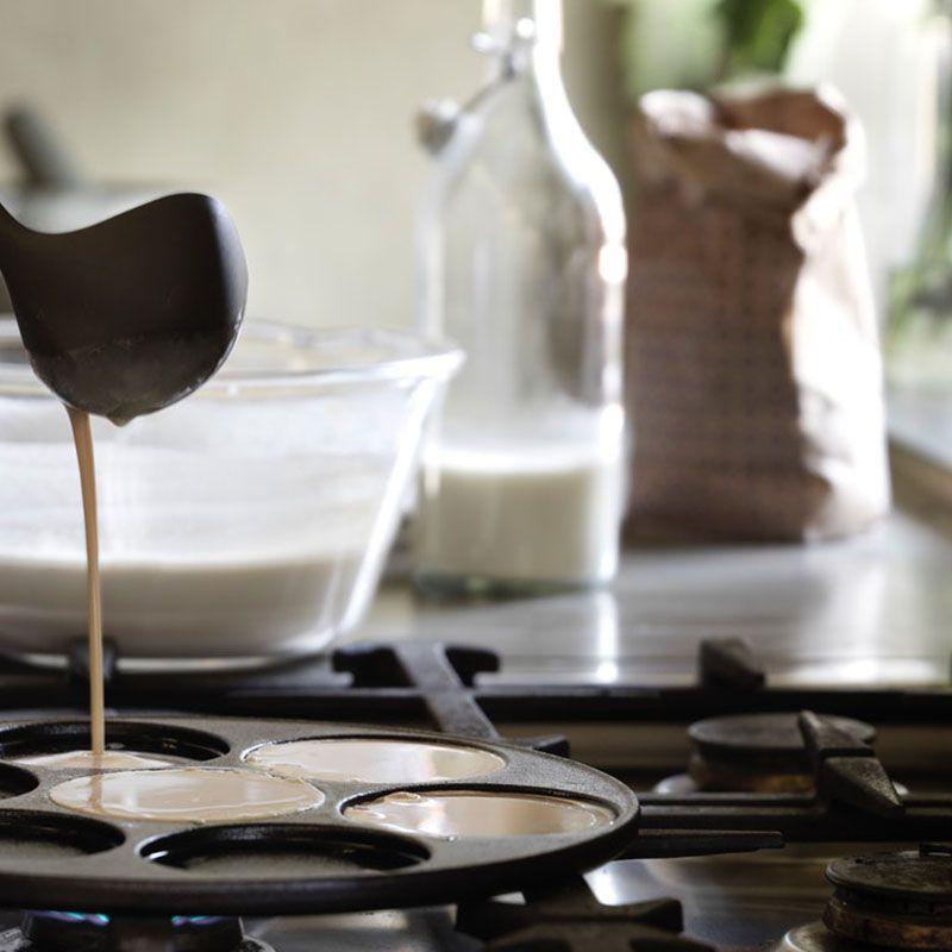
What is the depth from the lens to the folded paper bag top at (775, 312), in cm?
170.6
